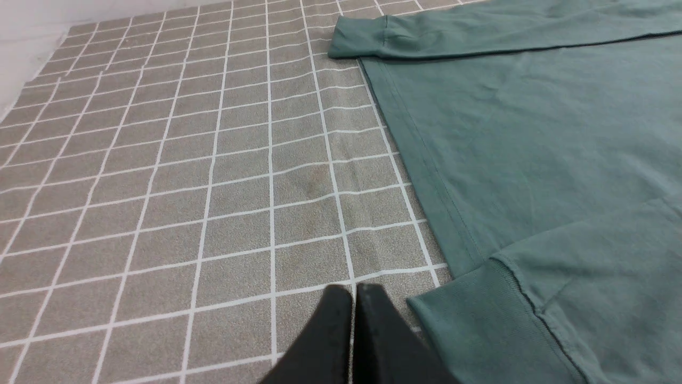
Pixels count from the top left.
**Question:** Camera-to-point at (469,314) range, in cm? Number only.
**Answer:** 25.9

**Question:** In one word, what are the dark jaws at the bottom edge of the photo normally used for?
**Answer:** Gripping

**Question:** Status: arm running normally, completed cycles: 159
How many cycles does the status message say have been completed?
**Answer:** 159 cycles

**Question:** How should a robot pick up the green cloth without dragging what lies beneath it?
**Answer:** Pinch a raised fold or edge gently and lift it straight up.

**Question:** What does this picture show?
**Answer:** A dark green cloth with folded-over parts lies on a grey surface marked with a grid of white lines, with dark gripper tips at the bottom edge.

